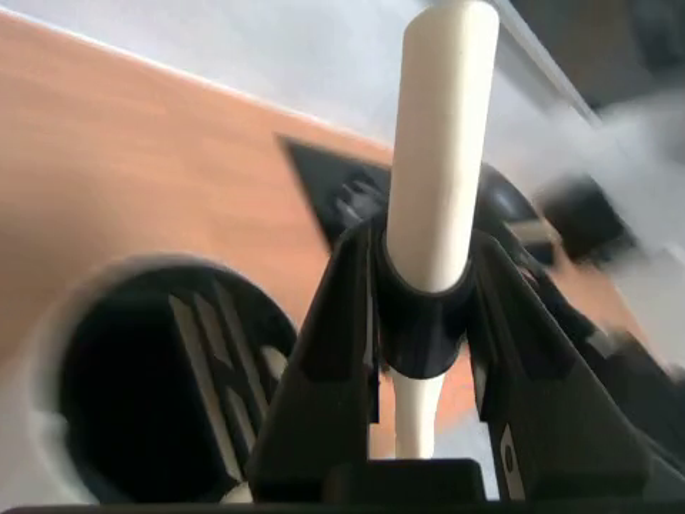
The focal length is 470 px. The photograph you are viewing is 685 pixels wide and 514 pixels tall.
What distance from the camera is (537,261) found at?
88.2 cm

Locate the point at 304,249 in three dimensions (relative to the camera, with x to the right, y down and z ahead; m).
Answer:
(-0.054, -0.012, 0.698)

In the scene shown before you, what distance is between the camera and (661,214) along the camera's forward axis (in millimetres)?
1882

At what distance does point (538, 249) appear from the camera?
952mm

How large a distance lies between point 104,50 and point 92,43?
0.01 m

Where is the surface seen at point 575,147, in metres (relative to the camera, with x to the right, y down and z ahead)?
(0.759, -0.356, 1.444)

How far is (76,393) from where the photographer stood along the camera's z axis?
203 millimetres

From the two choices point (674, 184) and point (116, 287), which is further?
point (674, 184)

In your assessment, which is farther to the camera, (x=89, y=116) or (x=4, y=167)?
(x=89, y=116)

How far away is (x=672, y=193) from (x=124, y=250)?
7.073ft

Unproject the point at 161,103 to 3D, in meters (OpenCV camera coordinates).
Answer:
(-0.238, -0.204, 0.640)

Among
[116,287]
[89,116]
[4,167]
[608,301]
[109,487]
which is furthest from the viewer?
[608,301]

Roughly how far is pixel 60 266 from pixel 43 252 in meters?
0.02

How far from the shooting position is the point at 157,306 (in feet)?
0.79

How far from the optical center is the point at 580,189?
1666mm

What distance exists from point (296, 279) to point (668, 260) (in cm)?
189.2

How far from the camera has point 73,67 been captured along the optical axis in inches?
22.09

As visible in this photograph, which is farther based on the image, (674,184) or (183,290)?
(674,184)

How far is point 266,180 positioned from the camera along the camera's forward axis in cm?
71.6

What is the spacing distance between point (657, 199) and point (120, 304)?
2.24 m

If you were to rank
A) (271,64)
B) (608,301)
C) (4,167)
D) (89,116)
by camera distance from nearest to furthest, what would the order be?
1. (4,167)
2. (89,116)
3. (271,64)
4. (608,301)

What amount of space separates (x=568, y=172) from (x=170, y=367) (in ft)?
5.63

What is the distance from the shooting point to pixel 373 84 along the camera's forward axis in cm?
91.4
